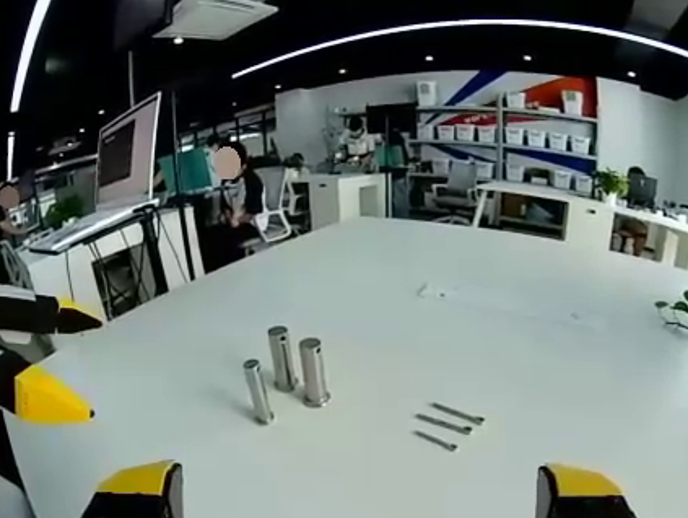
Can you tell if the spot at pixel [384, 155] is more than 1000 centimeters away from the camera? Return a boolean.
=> False
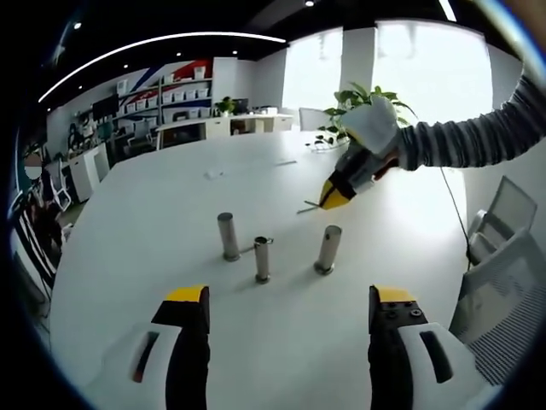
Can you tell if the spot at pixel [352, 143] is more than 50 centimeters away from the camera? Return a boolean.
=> False
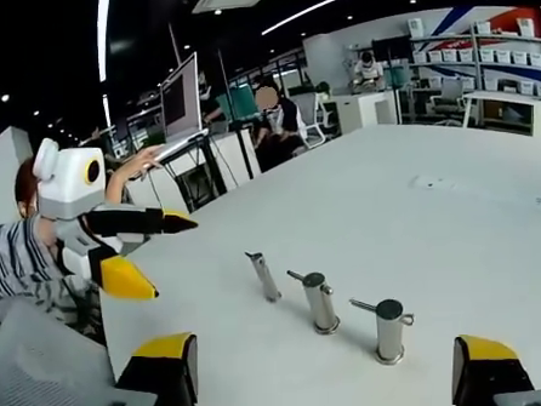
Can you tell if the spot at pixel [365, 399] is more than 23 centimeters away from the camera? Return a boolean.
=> False
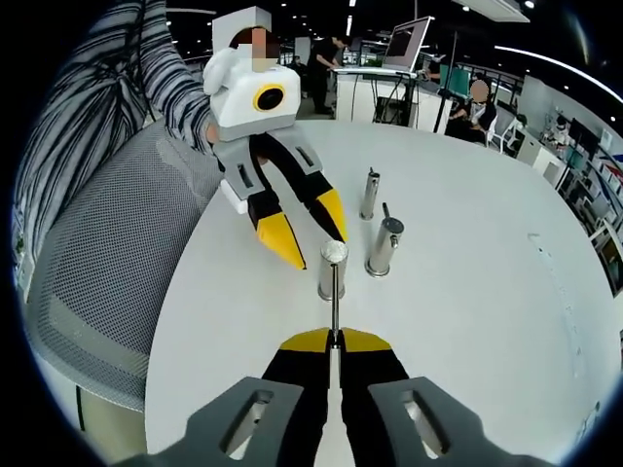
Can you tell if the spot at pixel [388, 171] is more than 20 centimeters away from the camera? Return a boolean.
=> True
